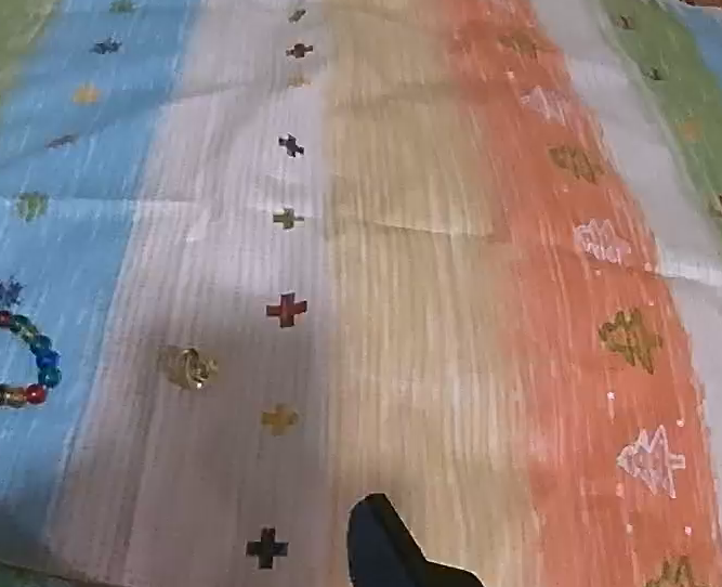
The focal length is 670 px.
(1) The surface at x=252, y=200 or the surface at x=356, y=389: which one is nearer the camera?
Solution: The surface at x=356, y=389
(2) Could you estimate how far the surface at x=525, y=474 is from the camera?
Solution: 28.3 centimeters
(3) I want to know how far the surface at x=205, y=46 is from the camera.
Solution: 44.8 centimeters
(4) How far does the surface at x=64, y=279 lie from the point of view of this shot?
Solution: 30.4 centimeters
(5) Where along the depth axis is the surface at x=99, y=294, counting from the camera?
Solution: 30.2 centimeters
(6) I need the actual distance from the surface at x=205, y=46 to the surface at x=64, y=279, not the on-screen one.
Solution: 22.8 centimeters
